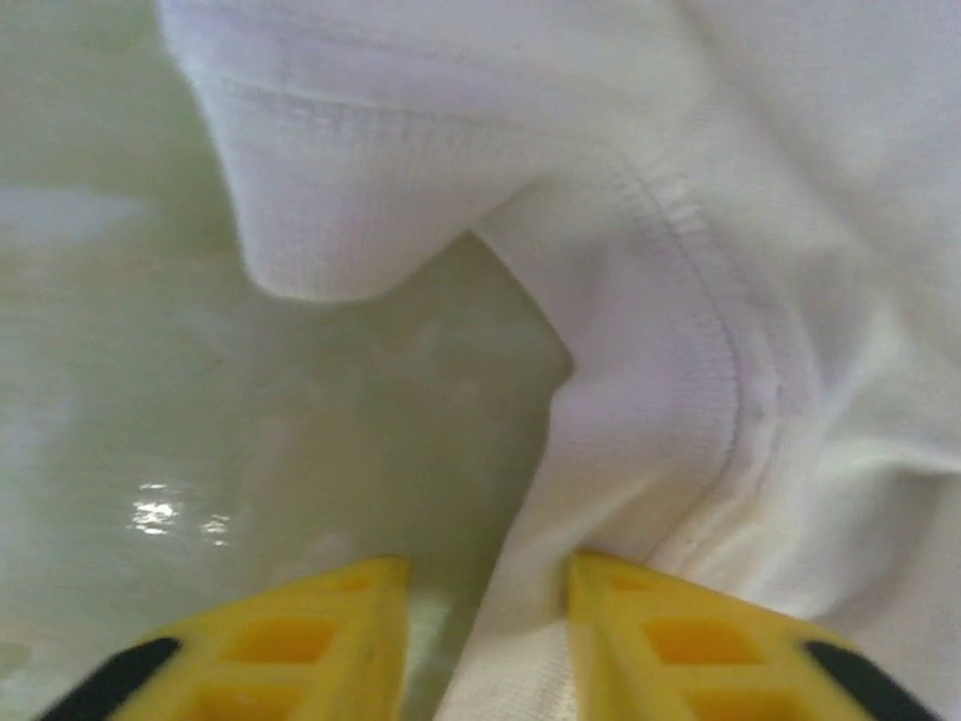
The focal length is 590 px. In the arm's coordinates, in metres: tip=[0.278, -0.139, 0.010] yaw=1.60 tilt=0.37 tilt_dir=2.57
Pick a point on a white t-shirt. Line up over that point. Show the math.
White t-shirt: pixel (631, 452)
Where the gripper would land: (487, 544)
Error right in the image: about 0.019 m
Error up in the image: about 0.018 m
Image right, in the arm's axes = (cos(yaw), sin(yaw)) = (cos(1.60), sin(1.60)) = (-0.029, 1.000)
Image up, in the arm's axes = (-sin(yaw), cos(yaw)) = (-1.000, -0.029)
Move = error right * image right + error up * image up = 0.019 * (-0.029, 1.000) + 0.018 * (-1.000, -0.029) = (-0.019, 0.018) m
Target = tip + move = (0.278, -0.139) + (-0.019, 0.018) = (0.259, -0.121) m
Distance to move = sqrt((-0.019)^2 + 0.018^2) = 0.026 m
Lined up before moving (within 0.02 m)? 0.026 >= 0.02, so no
